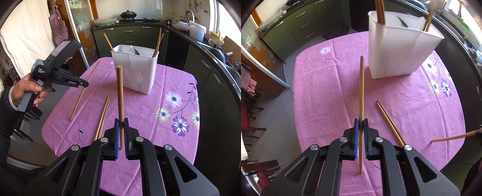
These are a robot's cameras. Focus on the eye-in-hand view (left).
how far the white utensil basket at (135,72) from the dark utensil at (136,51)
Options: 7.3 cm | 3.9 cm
7.3 cm
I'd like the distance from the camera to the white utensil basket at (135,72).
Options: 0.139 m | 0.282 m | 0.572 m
0.282 m
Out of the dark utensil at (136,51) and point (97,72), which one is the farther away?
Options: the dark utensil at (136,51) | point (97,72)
point (97,72)
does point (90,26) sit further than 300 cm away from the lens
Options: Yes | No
No
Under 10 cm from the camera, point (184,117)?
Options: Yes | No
No
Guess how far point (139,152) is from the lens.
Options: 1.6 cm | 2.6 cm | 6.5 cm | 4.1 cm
6.5 cm
